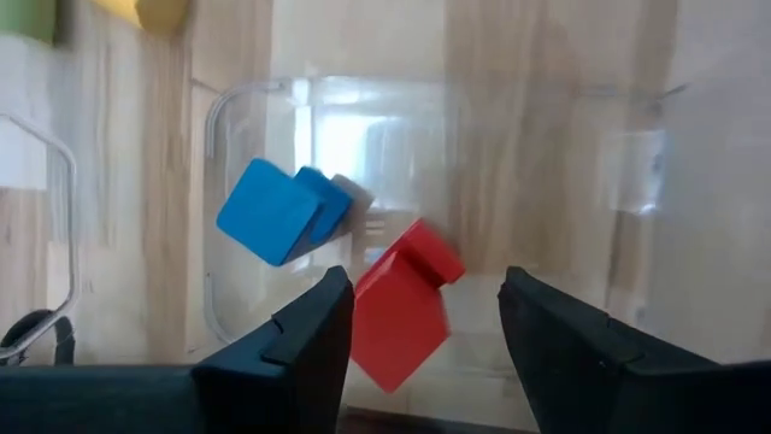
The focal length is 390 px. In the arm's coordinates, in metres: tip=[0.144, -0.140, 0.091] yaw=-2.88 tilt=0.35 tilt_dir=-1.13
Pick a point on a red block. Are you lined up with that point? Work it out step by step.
Red block: at (404, 306)
Where the gripper would land: (422, 264)
Offset right in the picture ≈ -0.008 m
Offset up in the picture ≈ -0.014 m
Picture right, in the arm's axes = (cos(yaw), sin(yaw)) = (cos(-2.88), sin(-2.88)) = (-0.966, -0.259)
Picture up, in the arm's axes = (-sin(yaw), cos(yaw)) = (0.259, -0.966)
Move = offset right × picture right + offset up × picture up = -0.008 × (-0.966, -0.259) + (-0.014) × (0.259, -0.966) = (0.004, 0.016) m
Target = tip + move = (0.144, -0.140) + (0.004, 0.016) = (0.148, -0.124) m
Length of the move = √(0.004² + 0.016²) = 0.016 m
Lined up (within 0.02 m)? 0.016 < 0.02, so yes
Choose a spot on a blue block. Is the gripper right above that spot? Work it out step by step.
Blue block: at (283, 216)
Where the gripper would land: (422, 264)
Offset right in the picture ≈ -0.049 m
Offset up in the picture ≈ 0.020 m
Picture right, in the arm's axes = (cos(yaw), sin(yaw)) = (cos(-2.88), sin(-2.88)) = (-0.966, -0.259)
Picture up, in the arm's axes = (-sin(yaw), cos(yaw)) = (0.259, -0.966)
Move = offset right × picture right + offset up × picture up = -0.049 × (-0.966, -0.259) + 0.020 × (0.259, -0.966) = (0.053, -0.007) m
Target = tip + move = (0.144, -0.140) + (0.053, -0.007) = (0.197, -0.147) m
Length of the move = √(0.053² + (-0.007)²) = 0.053 m
Lined up (within 0.02 m)? 0.053 ≥ 0.02, so no
